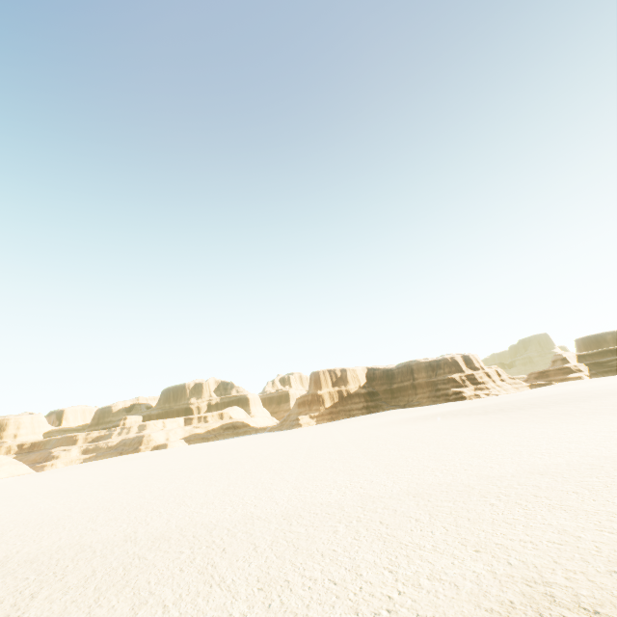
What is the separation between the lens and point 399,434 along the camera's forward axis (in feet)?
87.0

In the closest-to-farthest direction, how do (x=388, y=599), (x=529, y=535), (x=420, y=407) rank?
(x=388, y=599) → (x=529, y=535) → (x=420, y=407)

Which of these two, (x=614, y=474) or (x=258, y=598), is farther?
(x=614, y=474)

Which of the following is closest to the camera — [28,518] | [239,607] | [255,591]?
[239,607]

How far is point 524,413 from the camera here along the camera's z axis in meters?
27.0

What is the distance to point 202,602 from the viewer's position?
16.6 feet

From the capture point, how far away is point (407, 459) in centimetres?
1452

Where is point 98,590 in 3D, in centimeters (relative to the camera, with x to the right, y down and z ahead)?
(-415, 558, 611)

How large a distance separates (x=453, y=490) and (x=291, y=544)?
192 inches

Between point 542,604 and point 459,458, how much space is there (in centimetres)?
1007

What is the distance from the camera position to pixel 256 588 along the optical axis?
5.20m

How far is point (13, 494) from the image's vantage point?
30453mm

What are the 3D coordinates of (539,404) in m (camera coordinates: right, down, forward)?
(25.21, 10.47, 33.69)

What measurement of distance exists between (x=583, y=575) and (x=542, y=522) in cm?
196

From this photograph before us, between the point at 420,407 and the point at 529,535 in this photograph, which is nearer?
the point at 529,535

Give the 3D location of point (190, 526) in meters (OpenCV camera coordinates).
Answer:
(-3.60, 6.65, 9.40)

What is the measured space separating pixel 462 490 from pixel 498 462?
3575 millimetres

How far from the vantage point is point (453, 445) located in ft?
53.0

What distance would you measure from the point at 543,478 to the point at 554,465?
1637 millimetres

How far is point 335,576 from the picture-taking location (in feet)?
16.9

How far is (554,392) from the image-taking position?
5269cm

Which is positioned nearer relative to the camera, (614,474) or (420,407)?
(614,474)

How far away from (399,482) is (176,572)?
7195 mm
